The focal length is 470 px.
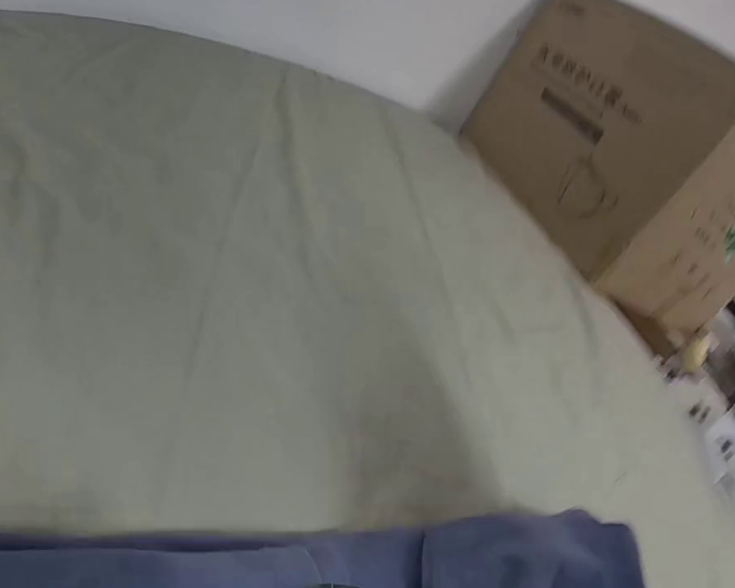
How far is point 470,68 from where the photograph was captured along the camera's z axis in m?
1.10

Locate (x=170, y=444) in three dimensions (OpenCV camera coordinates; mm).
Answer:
(-103, 76, 220)

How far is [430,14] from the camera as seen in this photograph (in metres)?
0.97

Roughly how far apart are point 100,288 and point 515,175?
0.93 meters

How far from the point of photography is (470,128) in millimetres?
1179

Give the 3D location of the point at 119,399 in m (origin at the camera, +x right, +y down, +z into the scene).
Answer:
(-0.133, 0.052, 0.223)

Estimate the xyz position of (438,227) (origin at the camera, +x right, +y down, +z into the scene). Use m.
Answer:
(0.090, -0.086, 0.593)

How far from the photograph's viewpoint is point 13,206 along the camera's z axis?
0.28 meters

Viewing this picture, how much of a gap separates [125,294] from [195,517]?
0.15 meters

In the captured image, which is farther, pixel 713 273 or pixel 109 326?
pixel 713 273

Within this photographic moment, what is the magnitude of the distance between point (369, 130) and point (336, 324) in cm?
51.8

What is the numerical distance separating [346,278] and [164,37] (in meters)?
0.69

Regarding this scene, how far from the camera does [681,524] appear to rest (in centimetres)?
41.6

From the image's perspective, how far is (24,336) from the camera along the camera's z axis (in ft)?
0.72

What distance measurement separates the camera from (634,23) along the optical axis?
76.7 centimetres

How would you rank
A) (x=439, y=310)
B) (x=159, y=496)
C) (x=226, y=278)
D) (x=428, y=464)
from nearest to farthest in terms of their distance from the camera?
(x=159, y=496) < (x=428, y=464) < (x=226, y=278) < (x=439, y=310)

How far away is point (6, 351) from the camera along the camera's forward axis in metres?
0.21

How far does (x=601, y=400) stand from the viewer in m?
0.49

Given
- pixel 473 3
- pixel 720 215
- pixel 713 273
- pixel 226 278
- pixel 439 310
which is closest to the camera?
pixel 226 278

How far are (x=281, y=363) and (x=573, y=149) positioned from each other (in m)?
0.82

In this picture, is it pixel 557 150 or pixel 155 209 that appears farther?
pixel 557 150

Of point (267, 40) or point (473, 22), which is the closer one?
point (267, 40)

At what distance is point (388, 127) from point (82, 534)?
0.83 m
